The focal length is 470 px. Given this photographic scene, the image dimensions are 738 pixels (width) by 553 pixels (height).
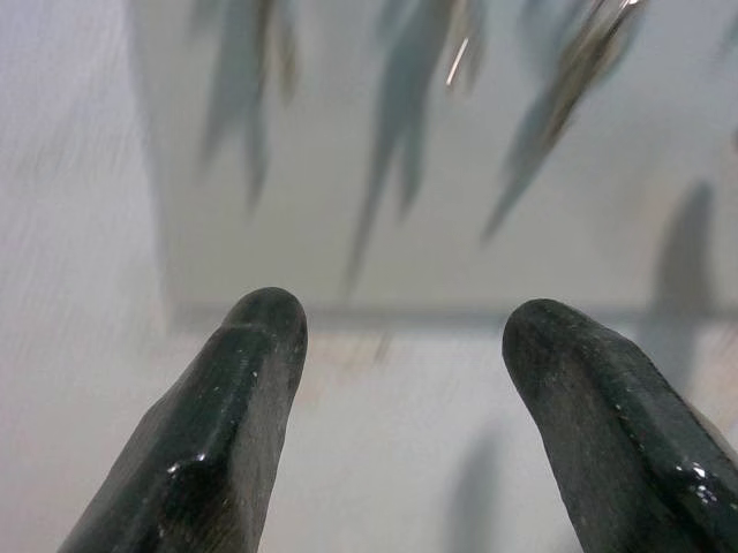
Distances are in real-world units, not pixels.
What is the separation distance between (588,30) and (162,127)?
0.153 meters

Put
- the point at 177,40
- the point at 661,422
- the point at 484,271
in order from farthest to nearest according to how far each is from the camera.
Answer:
the point at 484,271 > the point at 177,40 > the point at 661,422

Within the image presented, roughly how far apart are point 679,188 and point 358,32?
136 mm

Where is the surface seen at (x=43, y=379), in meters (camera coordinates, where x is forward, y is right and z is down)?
(0.212, -0.150, 0.047)

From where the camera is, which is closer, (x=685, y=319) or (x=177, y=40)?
(x=177, y=40)

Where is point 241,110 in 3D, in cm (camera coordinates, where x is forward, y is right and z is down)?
(16.8, -4.7, -5.9)

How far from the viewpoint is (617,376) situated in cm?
6.8

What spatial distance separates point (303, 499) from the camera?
0.802 feet

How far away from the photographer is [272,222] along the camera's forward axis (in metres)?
0.185

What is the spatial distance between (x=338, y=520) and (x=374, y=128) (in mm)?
202

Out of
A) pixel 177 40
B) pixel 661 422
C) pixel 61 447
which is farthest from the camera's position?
pixel 61 447

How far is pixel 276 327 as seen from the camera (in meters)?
0.084

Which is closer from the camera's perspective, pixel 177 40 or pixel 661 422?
pixel 661 422

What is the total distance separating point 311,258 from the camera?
192 millimetres

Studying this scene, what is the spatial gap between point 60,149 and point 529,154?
174mm

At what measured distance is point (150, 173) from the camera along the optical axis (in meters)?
0.177

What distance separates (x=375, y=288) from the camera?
0.650ft

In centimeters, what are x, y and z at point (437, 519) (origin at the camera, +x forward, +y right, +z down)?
(25.3, 3.4, 13.1)

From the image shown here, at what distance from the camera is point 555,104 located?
0.170m

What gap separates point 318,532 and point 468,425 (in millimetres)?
103

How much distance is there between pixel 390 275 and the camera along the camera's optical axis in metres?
0.196

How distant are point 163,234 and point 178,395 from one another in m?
0.138
